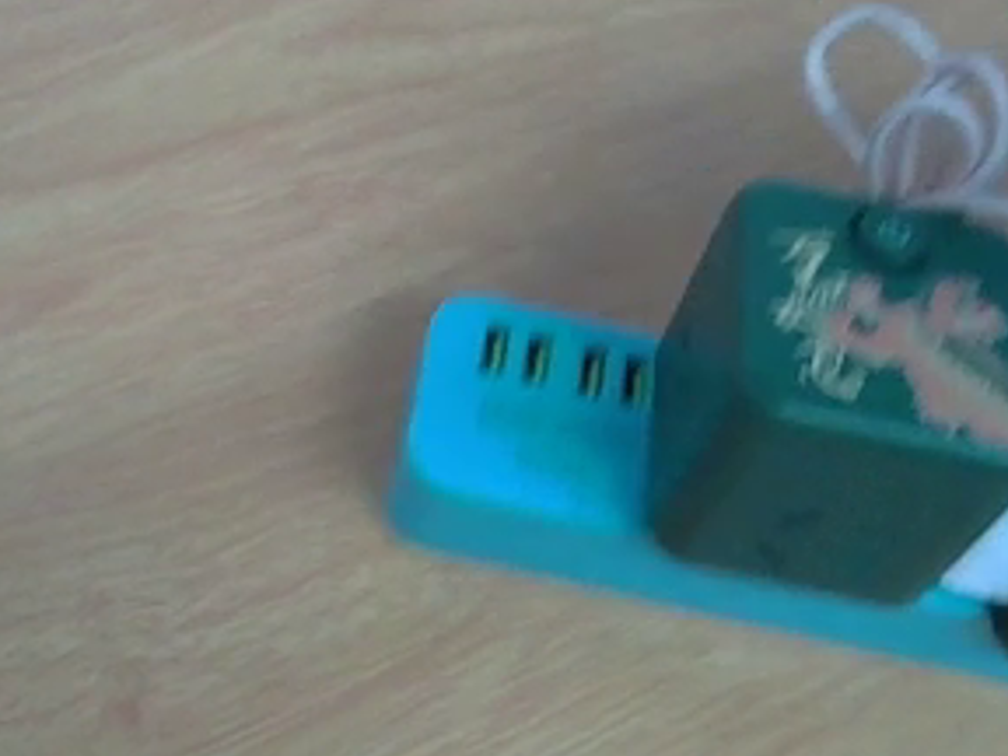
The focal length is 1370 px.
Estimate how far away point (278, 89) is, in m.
0.371
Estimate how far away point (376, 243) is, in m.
0.347
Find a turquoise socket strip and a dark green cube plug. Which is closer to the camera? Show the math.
Turquoise socket strip: at (526, 428), depth: about 28.5 cm
Dark green cube plug: at (852, 411), depth: about 22.4 cm
Compare the depths: 22.4 < 28.5
Closer: dark green cube plug
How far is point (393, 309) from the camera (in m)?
0.336
